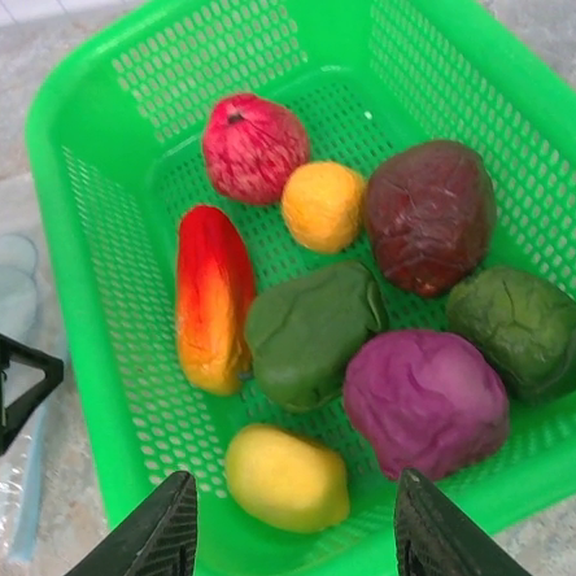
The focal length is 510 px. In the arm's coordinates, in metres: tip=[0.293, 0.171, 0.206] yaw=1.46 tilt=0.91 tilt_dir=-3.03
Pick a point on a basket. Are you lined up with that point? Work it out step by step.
Basket: at (380, 77)
Spot straight below the gripper: (376, 520)
Offset right in the image ≈ 0.019 m
Offset up in the image ≈ 0.302 m
Image right, in the arm's axes = (cos(yaw), sin(yaw)) = (cos(1.46), sin(1.46)) = (0.111, 0.994)
Image up, in the arm's axes = (-sin(yaw), cos(yaw)) = (-0.994, 0.111)
Move = offset right × image right + offset up × image up = 0.019 × (0.111, 0.994) + 0.302 × (-0.994, 0.111) = (-0.298, 0.052) m
Target = tip + move = (0.293, 0.171) + (-0.298, 0.052) = (-0.005, 0.223) m
Distance to move = √((-0.298)² + 0.052²) = 0.303 m
Lined up (within 0.02 m)? 0.303 ≥ 0.02, so no
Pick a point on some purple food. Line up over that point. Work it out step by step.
Purple food: at (424, 396)
Spot straight below the gripper: (376, 520)
Offset right in the image ≈ 0.023 m
Offset up in the image ≈ 0.048 m
Image right, in the arm's axes = (cos(yaw), sin(yaw)) = (cos(1.46), sin(1.46)) = (0.111, 0.994)
Image up, in the arm's axes = (-sin(yaw), cos(yaw)) = (-0.994, 0.111)
Move = offset right × image right + offset up × image up = 0.023 × (0.111, 0.994) + 0.048 × (-0.994, 0.111) = (-0.045, 0.028) m
Target = tip + move = (0.293, 0.171) + (-0.045, 0.028) = (0.248, 0.199) m
Distance to move = √((-0.045)² + 0.028²) = 0.053 m
Lined up already (within 0.02 m)? 0.053 ≥ 0.02, so no
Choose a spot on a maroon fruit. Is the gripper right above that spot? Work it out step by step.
Maroon fruit: at (430, 197)
Spot straight below the gripper: (376, 520)
Offset right in the image ≈ 0.037 m
Offset up in the image ≈ 0.148 m
Image right, in the arm's axes = (cos(yaw), sin(yaw)) = (cos(1.46), sin(1.46)) = (0.111, 0.994)
Image up, in the arm's axes = (-sin(yaw), cos(yaw)) = (-0.994, 0.111)
Move = offset right × image right + offset up × image up = 0.037 × (0.111, 0.994) + 0.148 × (-0.994, 0.111) = (-0.143, 0.053) m
Target = tip + move = (0.293, 0.171) + (-0.143, 0.053) = (0.150, 0.224) m
Distance to move = √((-0.143)² + 0.053²) = 0.153 m
Lined up (within 0.02 m)? 0.153 ≥ 0.02, so no
